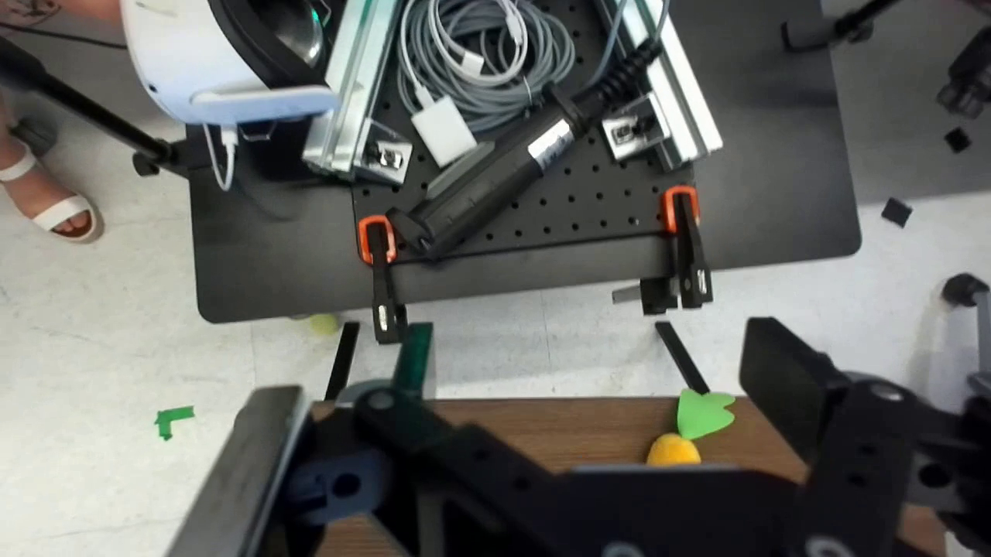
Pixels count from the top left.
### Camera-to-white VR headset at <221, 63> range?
364 millimeters.

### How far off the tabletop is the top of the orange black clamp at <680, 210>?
44 millimeters.

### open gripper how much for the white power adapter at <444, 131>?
38 millimeters.

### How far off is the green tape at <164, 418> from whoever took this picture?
1200 millimeters.

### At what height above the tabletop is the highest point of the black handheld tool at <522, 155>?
61 millimeters.

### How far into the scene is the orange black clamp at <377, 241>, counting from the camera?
492 millimeters.

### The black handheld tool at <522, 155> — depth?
471 millimeters.

